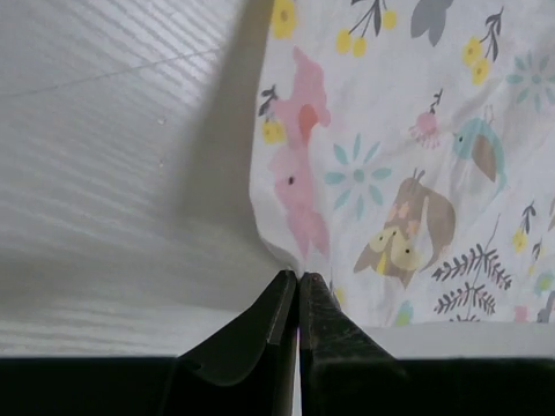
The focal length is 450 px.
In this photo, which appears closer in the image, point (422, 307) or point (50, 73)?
point (50, 73)

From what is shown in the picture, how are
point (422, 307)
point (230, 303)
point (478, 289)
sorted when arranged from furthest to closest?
point (478, 289) > point (422, 307) > point (230, 303)

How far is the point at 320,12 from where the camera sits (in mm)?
167

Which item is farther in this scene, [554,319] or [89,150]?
[554,319]

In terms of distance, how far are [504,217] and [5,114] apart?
0.921 feet

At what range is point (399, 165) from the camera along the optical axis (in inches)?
8.43

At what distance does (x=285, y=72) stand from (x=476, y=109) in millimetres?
133

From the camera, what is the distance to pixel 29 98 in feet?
0.41

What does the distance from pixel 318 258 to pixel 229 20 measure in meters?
0.10

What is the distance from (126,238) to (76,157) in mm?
29

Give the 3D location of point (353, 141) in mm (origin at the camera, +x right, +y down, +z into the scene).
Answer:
(33, -28, 193)

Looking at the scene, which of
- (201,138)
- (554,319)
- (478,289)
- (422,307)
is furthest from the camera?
(554,319)

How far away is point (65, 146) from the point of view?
13.2 cm

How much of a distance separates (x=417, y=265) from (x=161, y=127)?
15.9 centimetres

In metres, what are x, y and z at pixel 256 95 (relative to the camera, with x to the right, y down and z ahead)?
(-0.007, -0.040, 0.163)

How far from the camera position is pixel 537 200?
31.4 cm

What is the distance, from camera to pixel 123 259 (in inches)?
5.88

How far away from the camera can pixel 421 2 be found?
19.7 cm

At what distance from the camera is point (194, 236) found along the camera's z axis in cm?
16.3

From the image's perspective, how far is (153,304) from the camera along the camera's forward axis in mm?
160

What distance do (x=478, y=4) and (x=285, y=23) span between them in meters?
0.12

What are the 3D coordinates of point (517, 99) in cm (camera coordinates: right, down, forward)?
(14.6, -6.6, 26.5)

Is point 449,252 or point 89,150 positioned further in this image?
point 449,252
